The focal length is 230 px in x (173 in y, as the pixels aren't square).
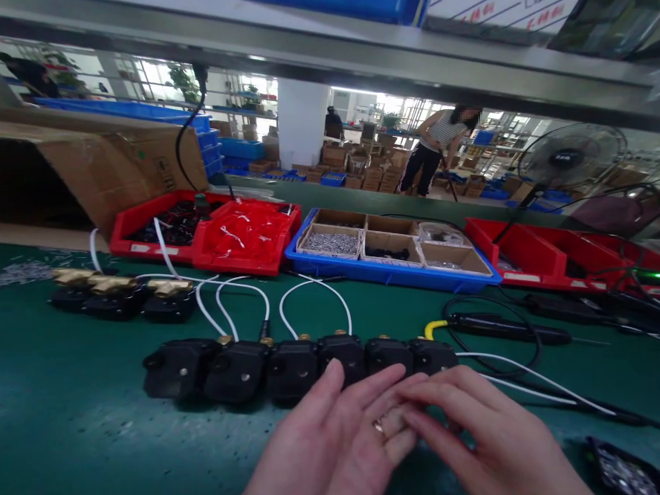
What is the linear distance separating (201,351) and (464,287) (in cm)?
46.8

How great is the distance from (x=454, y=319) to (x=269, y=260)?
0.362 metres

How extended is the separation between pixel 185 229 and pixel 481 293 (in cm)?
65.0

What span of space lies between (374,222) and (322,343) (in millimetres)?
466

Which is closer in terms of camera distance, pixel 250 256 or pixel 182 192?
pixel 250 256

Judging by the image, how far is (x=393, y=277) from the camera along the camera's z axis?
1.531 feet

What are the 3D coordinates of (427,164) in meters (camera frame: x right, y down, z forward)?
(1.083, -1.219, 2.530)

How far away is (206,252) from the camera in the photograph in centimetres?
44.7

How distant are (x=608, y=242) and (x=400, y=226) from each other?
0.549m

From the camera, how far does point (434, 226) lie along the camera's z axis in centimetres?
62.0

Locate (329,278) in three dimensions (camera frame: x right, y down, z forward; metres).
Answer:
(0.000, 0.086, 0.493)

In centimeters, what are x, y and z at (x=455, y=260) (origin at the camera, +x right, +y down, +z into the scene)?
(31.6, 4.2, 56.5)

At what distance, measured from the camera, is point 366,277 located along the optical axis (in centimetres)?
47.5

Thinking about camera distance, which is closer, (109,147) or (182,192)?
(109,147)

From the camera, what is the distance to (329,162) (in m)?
3.487

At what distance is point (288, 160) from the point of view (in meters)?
3.376

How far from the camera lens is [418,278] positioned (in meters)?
0.461

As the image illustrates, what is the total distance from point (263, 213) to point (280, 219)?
0.124 ft

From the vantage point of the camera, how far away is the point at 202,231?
455 mm

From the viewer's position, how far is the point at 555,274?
494 millimetres
